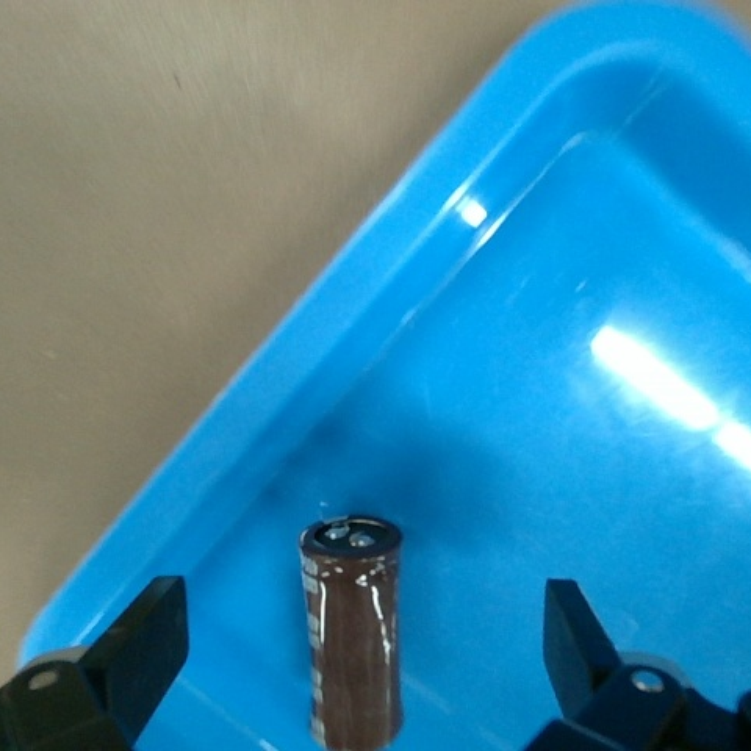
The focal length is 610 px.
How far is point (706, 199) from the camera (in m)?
0.162
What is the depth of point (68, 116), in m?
0.173
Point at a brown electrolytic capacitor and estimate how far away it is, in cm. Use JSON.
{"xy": [354, 659], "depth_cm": 16.4}
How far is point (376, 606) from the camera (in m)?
0.163
